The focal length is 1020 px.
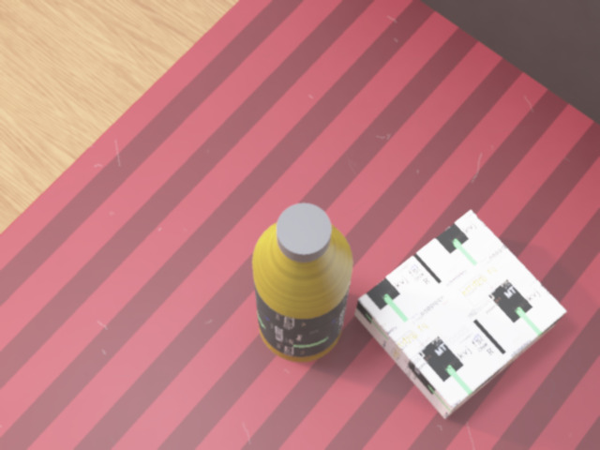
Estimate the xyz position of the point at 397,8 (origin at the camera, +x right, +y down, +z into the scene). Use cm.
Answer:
(7.9, -17.3, 82.1)

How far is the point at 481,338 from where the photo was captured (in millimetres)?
682

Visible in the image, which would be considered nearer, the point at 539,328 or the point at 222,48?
the point at 539,328

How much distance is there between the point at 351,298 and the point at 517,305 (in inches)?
4.63

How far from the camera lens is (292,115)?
0.79 meters

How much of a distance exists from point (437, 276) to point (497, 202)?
0.10 m

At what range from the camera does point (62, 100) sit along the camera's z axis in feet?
5.62

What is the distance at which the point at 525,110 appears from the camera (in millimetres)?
789

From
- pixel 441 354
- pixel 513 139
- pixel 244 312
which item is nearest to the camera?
pixel 441 354

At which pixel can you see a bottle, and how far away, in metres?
[302,283], 0.582 metres

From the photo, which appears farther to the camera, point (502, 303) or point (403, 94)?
point (403, 94)

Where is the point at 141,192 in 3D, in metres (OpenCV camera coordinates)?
(-0.118, -0.024, 0.760)

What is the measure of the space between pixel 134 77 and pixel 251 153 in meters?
1.01

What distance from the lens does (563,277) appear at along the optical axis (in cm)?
73.9

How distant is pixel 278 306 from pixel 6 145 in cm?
118.9

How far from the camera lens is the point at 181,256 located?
742mm

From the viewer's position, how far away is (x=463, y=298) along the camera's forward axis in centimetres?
69.3

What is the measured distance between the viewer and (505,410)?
703 millimetres
